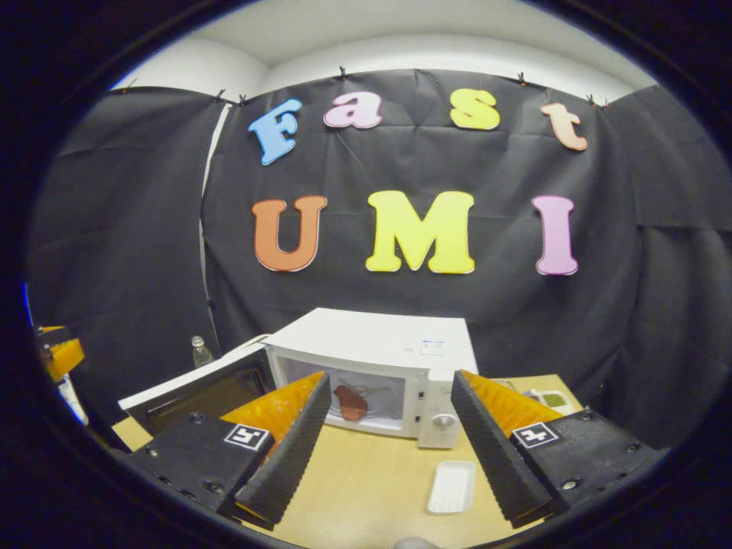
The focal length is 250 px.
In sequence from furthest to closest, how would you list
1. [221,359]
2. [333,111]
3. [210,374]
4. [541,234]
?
[333,111] → [541,234] → [221,359] → [210,374]

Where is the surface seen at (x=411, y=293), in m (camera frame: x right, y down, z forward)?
(0.153, 0.072, 0.818)

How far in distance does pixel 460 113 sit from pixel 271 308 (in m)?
1.14

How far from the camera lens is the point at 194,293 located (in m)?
0.80

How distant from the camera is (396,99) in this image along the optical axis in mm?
742

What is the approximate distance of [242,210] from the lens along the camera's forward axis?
0.91 meters

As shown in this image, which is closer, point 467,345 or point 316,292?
point 467,345

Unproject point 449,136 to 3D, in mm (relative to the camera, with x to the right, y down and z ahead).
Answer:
(292, -573, 723)

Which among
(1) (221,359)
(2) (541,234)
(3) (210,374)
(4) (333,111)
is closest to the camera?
(3) (210,374)

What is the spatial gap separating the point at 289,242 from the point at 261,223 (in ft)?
0.53

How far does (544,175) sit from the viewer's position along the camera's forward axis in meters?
0.64

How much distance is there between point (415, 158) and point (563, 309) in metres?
0.82

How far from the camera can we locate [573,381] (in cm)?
64.6

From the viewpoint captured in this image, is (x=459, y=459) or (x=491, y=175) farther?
(x=491, y=175)

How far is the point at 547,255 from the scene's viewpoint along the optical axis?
0.66 m

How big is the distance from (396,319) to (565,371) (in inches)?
30.75

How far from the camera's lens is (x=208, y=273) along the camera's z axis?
979 mm

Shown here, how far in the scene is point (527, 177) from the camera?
65.8cm

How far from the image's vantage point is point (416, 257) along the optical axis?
0.81m

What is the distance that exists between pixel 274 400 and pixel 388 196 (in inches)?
31.91

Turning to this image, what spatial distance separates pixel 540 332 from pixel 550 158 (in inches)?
28.86

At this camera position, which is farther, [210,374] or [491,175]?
[491,175]

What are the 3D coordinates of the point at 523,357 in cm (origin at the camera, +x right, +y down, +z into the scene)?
(57.1, 34.5, 71.2)
